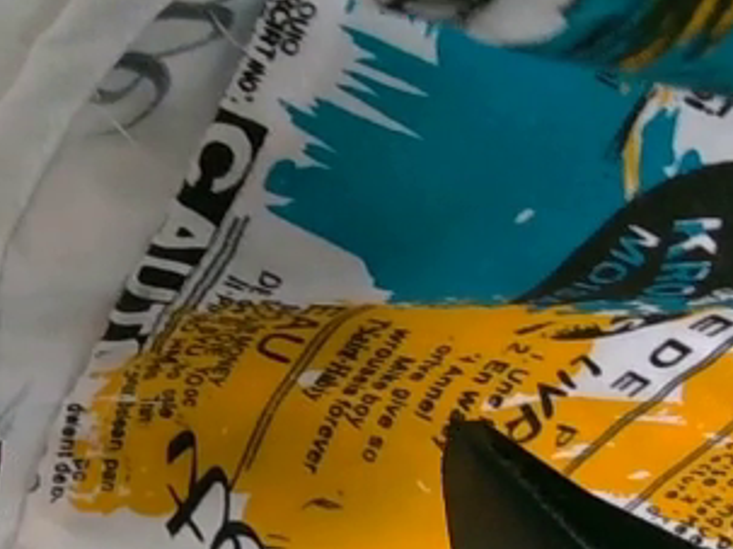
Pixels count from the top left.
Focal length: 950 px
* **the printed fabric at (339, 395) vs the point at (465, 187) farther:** printed fabric at (339, 395)
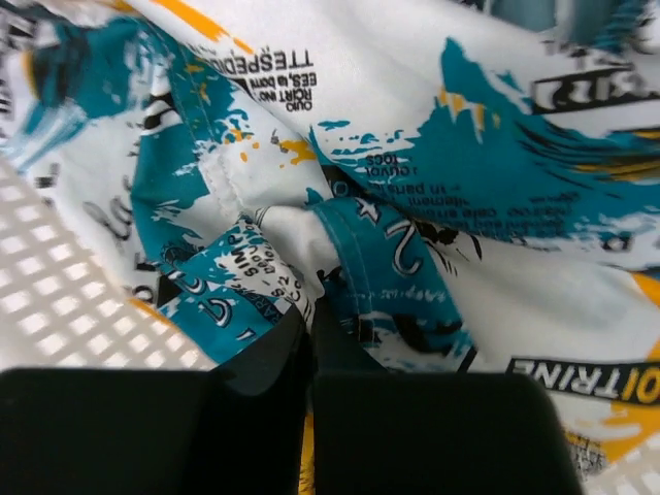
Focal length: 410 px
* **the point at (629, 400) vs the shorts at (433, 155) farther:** point at (629, 400)
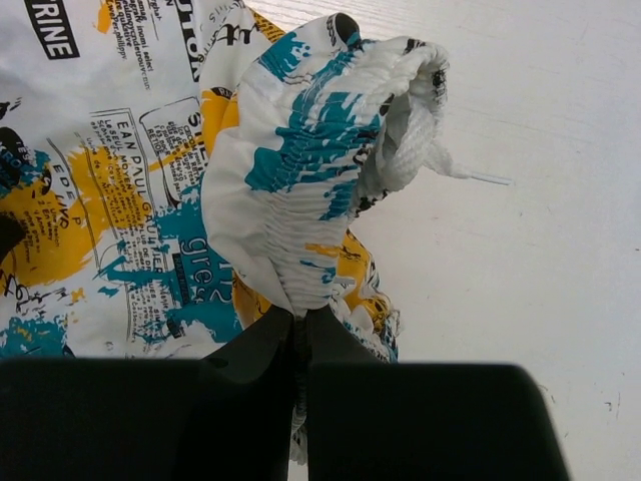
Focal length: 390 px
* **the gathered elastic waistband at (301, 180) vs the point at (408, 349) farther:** point at (408, 349)
